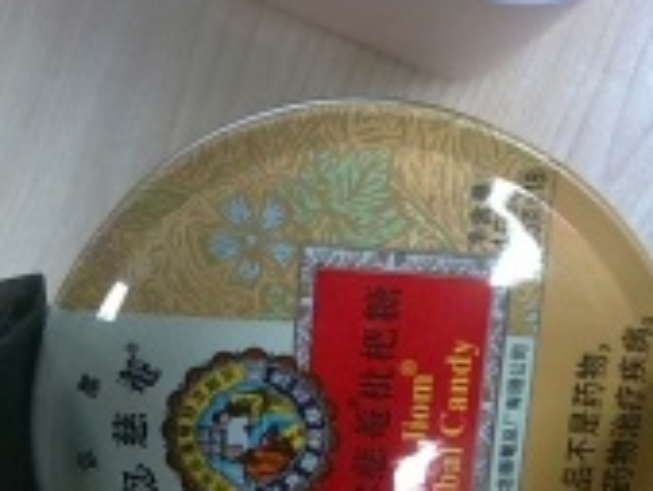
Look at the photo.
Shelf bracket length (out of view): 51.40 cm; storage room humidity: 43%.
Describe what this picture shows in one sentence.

A round, shiny tin with gold, red and pale panels, Chinese writing and a floral pattern lies on a light wood-grain surface, with a pale pinkish object partly in view at the top and something dark at the left edge.

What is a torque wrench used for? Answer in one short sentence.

It tightens a bolt or nut to a set torque.

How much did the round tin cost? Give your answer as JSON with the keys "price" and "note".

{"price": null, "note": "The price can't be told from the photo."}

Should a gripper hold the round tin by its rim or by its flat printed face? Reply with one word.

Rim

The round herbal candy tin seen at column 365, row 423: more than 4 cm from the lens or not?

yes

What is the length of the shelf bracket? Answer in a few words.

51.40 cm

